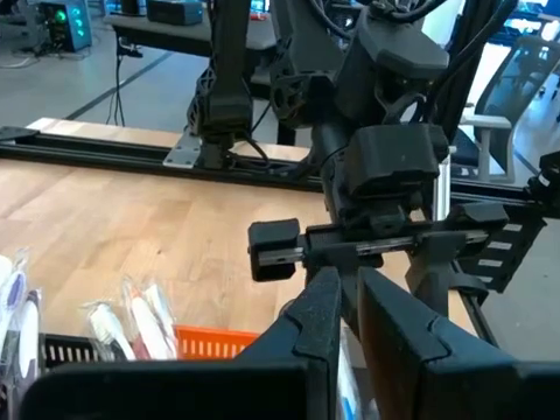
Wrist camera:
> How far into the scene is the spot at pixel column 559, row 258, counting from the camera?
193.7 centimeters.
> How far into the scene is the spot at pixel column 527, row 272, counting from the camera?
182.3 centimeters.
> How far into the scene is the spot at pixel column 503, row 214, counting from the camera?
25.1 centimeters.
